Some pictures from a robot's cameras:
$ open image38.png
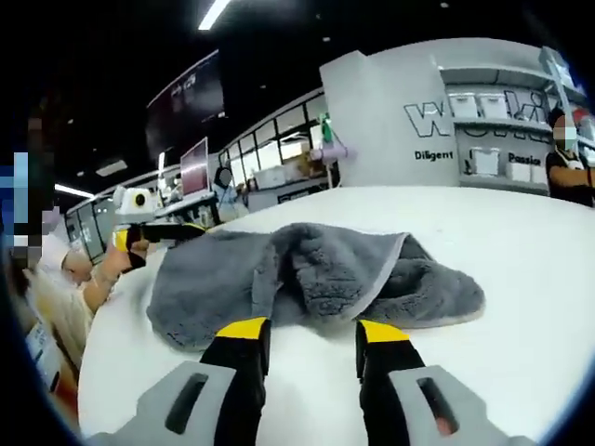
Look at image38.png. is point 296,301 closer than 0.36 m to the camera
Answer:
yep
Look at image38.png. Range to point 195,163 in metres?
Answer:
0.75 m
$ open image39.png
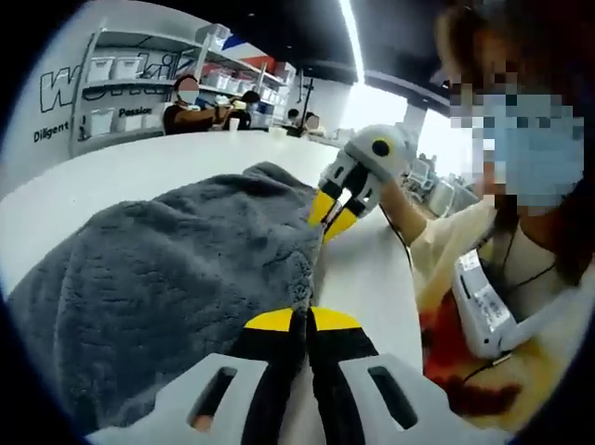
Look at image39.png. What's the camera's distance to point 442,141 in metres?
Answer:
4.23 m
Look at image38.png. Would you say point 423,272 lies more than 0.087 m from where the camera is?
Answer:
yep
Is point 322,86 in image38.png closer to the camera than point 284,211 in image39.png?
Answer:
nope
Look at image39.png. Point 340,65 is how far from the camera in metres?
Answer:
3.89 m
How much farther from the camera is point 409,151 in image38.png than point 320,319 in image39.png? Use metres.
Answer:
2.06 m
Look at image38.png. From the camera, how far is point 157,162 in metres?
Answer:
4.17 m
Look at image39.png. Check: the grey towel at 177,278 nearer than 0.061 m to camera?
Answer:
nope
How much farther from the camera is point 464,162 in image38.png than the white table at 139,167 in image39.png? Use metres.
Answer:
1.30 m
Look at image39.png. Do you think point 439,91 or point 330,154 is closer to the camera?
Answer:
point 330,154
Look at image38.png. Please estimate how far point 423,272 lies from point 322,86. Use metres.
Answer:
3.85 m
